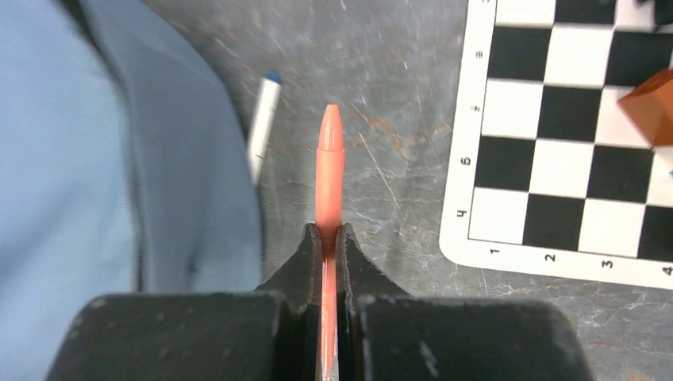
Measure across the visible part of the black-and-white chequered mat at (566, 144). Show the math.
Real size ≈ 12.4 cm
Endpoints: (452, 144), (647, 144)
Size in pixels = 647 − 452 = 195 px
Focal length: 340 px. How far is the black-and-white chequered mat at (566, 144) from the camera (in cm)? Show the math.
Depth = focal length × real size ÷ size in pixels = 340 × 12.4 ÷ 195 = 21.6 cm
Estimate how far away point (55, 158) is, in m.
0.185
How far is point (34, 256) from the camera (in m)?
0.200
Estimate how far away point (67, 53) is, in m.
0.164
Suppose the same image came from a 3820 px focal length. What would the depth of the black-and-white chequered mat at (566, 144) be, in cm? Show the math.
Depth = focal length × real size ÷ size in pixels = 3820 × 12.4 ÷ 195 = 242.9 cm
